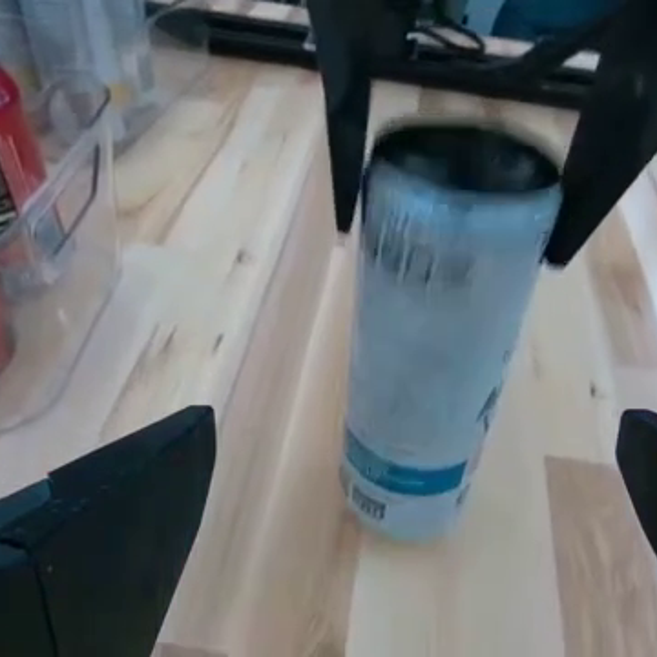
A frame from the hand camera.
Q1. how far left or right do the fingers have to go to be in line with the can near (433, 329)
No need to be exact.
A1. Right by 1 centimetre.

Q2. What is the projected distance from the fingertips to the can near (433, 329) along the approach direction?
(1) 7 centimetres (2) 3 centimetres (3) 1 centimetre
A2. 1

